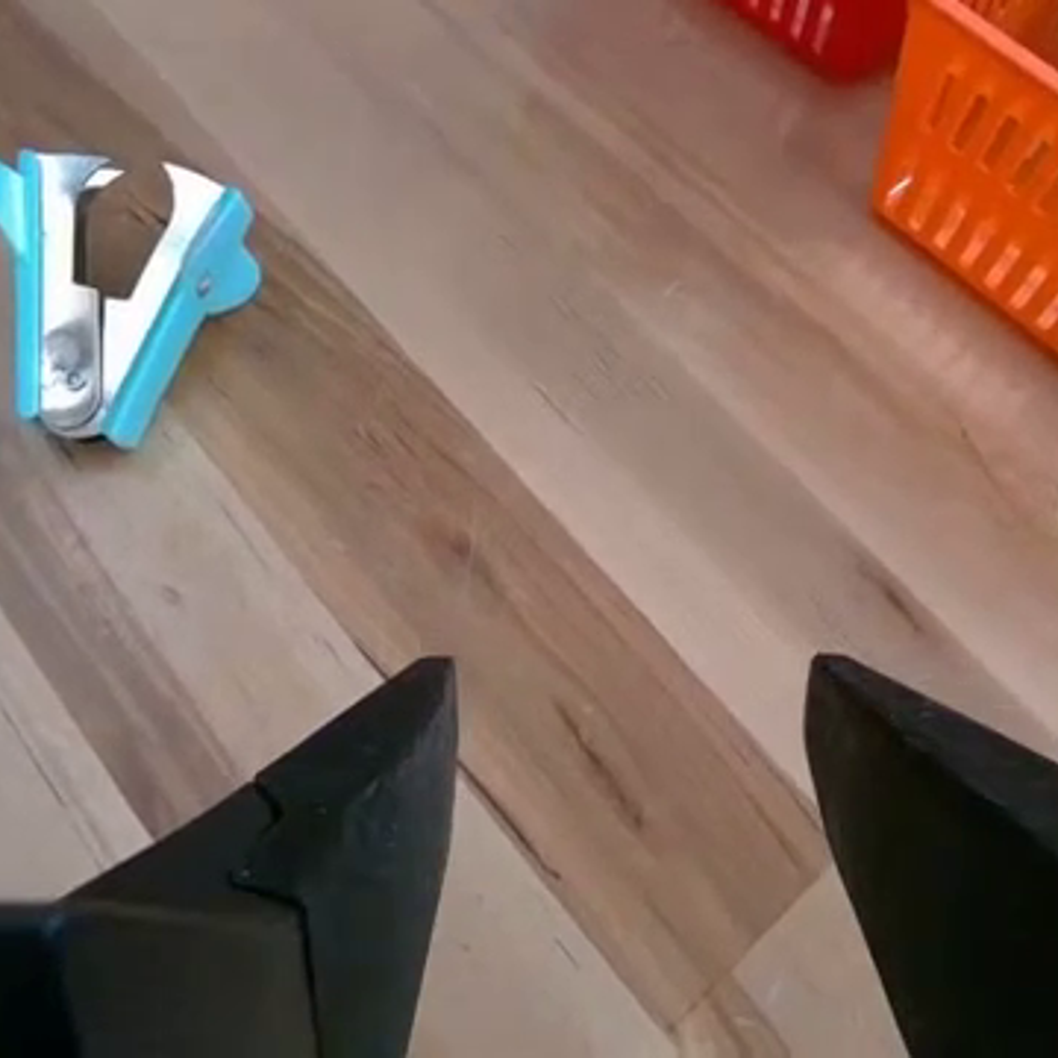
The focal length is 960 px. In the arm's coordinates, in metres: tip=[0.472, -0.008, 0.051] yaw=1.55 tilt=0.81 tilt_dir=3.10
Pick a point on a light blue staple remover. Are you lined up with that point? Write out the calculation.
Light blue staple remover: at (98, 342)
Going straight down, the gripper lands at: (608, 790)
Gap right in the picture ≈ -0.095 m
Gap up in the picture ≈ 0.076 m
Picture right, in the arm's axes = (cos(yaw), sin(yaw)) = (cos(1.55), sin(1.55)) = (0.021, 1.000)
Picture up, in the arm's axes = (-sin(yaw), cos(yaw)) = (-1.000, 0.021)
Move = gap right × picture right + gap up × picture up = -0.095 × (0.021, 1.000) + 0.076 × (-1.000, 0.021) = (-0.078, -0.093) m
Target = tip + move = (0.472, -0.008) + (-0.078, -0.093) = (0.394, -0.101) m
Distance to move = √((-0.078)² + (-0.093)²) = 0.121 m
Lined up (within 0.02 m)? 0.121 ≥ 0.02, so no
